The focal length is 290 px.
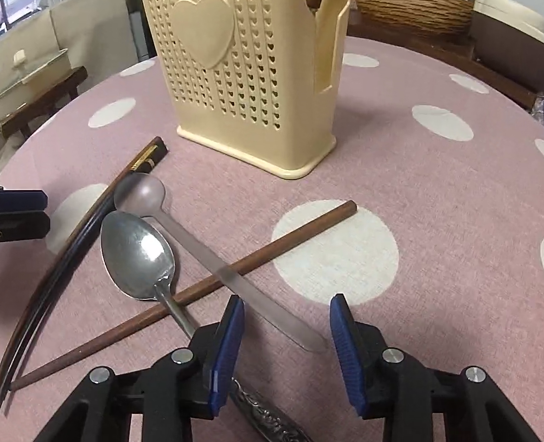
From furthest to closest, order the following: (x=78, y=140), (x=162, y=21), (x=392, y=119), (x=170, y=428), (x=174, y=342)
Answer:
(x=78, y=140), (x=392, y=119), (x=162, y=21), (x=174, y=342), (x=170, y=428)

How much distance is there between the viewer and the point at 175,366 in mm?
70

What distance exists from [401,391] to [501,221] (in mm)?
168

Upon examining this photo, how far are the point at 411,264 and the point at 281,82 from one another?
0.385 feet

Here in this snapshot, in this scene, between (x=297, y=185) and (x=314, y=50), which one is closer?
(x=314, y=50)

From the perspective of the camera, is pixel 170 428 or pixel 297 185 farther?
pixel 297 185

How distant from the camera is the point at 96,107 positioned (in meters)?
0.324

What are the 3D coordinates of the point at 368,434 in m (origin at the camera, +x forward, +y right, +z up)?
(0.087, 0.038, -0.087)

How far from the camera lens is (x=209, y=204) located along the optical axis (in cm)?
17.8

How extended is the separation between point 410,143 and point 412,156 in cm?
1.9

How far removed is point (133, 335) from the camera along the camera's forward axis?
12.2cm

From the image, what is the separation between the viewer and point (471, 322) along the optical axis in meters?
0.112

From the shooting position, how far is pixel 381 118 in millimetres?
241

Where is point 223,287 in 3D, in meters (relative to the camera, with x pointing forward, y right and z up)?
(0.138, -0.024, -0.033)

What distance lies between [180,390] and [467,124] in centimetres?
33.0

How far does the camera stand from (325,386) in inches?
4.07

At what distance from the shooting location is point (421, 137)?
22.0 cm

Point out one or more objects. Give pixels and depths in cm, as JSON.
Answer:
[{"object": "crossed brown chopstick", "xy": [212, 285], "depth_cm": 13.5}, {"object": "holder", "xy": [249, 47], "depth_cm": 12.5}]
